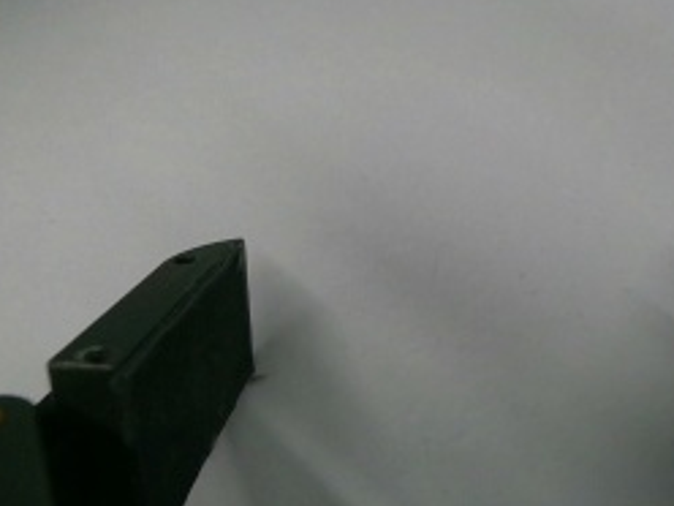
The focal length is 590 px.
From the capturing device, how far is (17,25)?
0.152 meters

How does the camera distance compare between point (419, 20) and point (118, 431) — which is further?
point (419, 20)

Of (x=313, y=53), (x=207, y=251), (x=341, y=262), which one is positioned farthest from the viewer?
(x=313, y=53)

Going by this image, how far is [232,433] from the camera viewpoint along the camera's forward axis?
10.1 cm

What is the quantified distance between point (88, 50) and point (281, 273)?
0.077 m

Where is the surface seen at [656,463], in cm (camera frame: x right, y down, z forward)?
(5.1, 3.4, 8.9)

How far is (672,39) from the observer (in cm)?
12.7

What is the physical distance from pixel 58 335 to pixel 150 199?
30mm

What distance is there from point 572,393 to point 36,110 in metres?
0.126

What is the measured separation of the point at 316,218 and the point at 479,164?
0.114 ft

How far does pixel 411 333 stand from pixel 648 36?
9.1 cm

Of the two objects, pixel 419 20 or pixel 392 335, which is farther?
pixel 419 20

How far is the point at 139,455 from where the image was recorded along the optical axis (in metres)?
0.063

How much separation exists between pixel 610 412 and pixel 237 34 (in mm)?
115

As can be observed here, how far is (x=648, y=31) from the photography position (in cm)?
12.9

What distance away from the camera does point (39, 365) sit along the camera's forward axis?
0.362 feet

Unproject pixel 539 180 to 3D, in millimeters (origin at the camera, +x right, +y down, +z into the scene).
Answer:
(41, -14, 114)

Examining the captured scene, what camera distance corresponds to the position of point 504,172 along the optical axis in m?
0.116

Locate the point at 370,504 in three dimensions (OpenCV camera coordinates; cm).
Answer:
(0.6, 3.9, 9.3)

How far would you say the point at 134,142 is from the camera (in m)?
0.131

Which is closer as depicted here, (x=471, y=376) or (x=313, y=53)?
(x=471, y=376)

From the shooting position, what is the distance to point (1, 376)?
4.35 inches

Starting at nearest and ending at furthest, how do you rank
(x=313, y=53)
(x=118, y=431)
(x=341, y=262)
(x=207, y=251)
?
1. (x=118, y=431)
2. (x=207, y=251)
3. (x=341, y=262)
4. (x=313, y=53)
